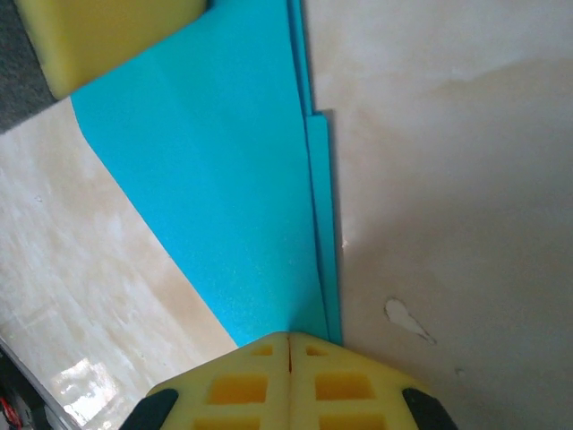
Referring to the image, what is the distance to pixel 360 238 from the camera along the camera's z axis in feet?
0.24

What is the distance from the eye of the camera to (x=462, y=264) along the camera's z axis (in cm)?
6.3

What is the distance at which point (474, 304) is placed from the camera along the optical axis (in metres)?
0.06

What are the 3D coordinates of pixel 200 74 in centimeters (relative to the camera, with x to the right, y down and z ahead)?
(-2.1, -3.4, 8.4)

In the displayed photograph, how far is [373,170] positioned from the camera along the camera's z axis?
6.8 cm

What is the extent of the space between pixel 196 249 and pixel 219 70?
52 millimetres

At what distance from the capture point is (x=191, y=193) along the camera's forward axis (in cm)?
9.9

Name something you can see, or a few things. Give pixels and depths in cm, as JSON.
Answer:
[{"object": "paper", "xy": [224, 179], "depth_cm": 9.0}, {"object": "small white chip", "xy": [407, 320], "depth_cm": 7.2}]

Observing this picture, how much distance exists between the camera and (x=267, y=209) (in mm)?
84

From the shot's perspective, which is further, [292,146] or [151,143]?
[151,143]

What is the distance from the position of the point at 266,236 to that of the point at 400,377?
4.2 cm

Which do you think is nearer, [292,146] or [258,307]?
[292,146]

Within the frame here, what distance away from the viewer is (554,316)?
5.7cm

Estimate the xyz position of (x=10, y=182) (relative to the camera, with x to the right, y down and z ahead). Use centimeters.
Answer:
(-15.1, -2.0, 19.0)

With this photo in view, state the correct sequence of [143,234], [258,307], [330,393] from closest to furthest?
1. [330,393]
2. [258,307]
3. [143,234]

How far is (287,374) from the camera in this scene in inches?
2.75

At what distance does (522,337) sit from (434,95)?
0.04 meters

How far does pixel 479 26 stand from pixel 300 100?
0.107 feet
